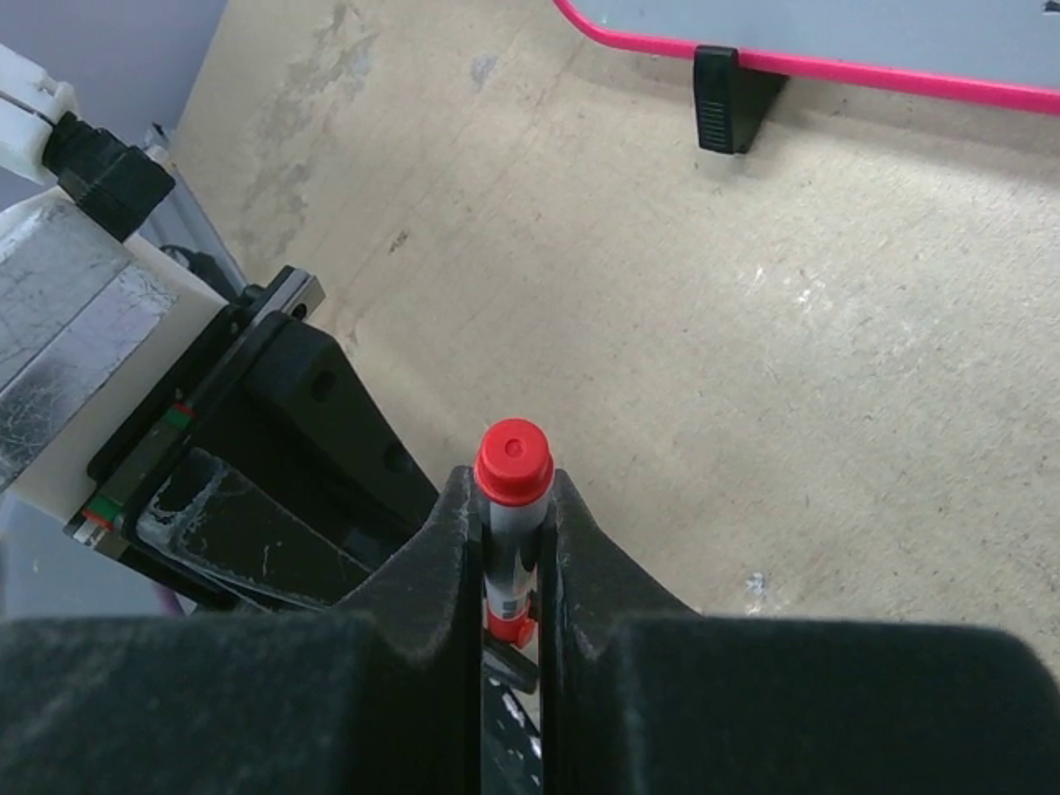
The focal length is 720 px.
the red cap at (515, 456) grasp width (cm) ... 1
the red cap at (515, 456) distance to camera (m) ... 0.10
